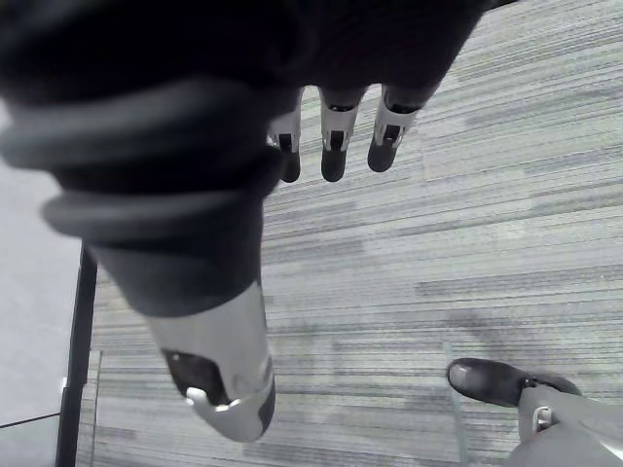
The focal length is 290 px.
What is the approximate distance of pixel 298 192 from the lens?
76.4 centimetres

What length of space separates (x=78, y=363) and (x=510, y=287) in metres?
1.132

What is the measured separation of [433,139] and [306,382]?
1.995ft

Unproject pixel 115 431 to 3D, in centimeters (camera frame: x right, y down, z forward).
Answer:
(-55.2, 54.7, 85.5)

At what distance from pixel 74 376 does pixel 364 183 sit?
98.2 cm

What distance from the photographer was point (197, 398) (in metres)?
0.098

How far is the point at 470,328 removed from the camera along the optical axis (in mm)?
549

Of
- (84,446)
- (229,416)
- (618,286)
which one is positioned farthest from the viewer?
(84,446)

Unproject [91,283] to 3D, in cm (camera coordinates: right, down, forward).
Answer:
(-67.4, 12.2, 93.4)

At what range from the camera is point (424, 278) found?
59.5 centimetres

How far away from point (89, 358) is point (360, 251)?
0.884m

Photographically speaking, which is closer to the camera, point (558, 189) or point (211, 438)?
point (558, 189)

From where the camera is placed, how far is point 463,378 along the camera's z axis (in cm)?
52.5

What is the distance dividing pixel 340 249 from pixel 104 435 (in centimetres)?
89.9

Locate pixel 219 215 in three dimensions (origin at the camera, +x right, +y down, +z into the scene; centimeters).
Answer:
(-1.5, -0.5, 5.1)

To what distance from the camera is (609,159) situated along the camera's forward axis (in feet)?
1.696

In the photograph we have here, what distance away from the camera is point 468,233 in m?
0.583

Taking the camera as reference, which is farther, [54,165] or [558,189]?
[558,189]

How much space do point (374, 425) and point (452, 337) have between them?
0.758 feet

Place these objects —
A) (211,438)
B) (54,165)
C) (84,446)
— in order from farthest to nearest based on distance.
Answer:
(84,446) > (211,438) > (54,165)

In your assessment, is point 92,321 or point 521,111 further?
point 92,321

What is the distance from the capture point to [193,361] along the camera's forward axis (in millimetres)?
80

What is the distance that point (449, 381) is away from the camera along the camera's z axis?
1.779 feet
